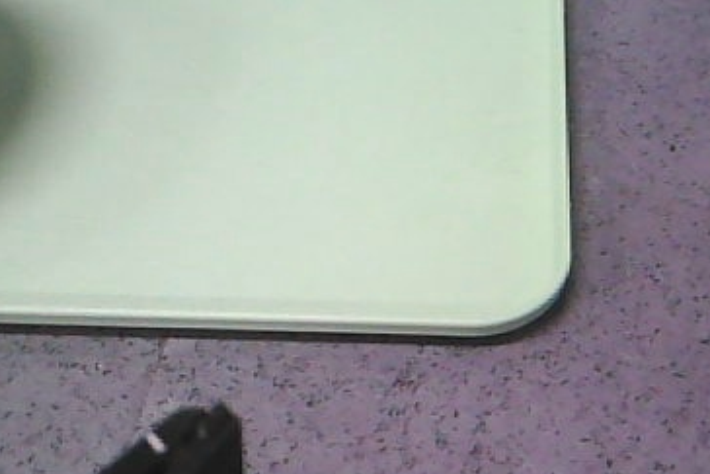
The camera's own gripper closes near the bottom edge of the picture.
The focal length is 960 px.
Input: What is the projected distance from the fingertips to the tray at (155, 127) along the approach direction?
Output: Still 30 centimeters.
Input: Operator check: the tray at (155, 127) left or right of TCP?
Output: Left, no doubt.
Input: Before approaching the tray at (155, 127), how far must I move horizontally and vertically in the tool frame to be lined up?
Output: It's 15 centimeters to the left and 4 centimeters down.
